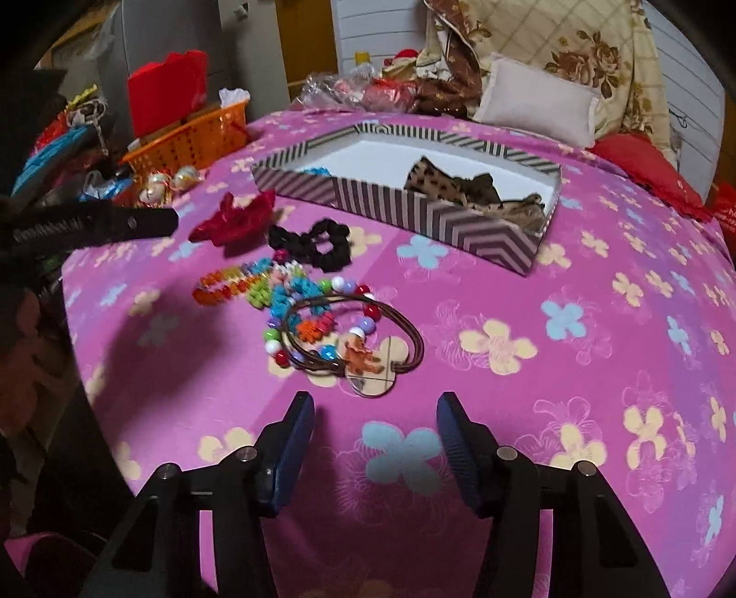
<question>Pixel x=232, y=305: how much farther than pixel x=360, y=350 (inches)? Leave out the unit.</question>
<answer>1.8</answer>
<question>Is it pixel x=352, y=430 or pixel x=336, y=93 that's farther from the camera?</question>
<answer>pixel x=336, y=93</answer>
<question>Estimate depth: pixel x=532, y=308. (Unit: inches) Leave out the unit.</question>
<answer>6.6</answer>
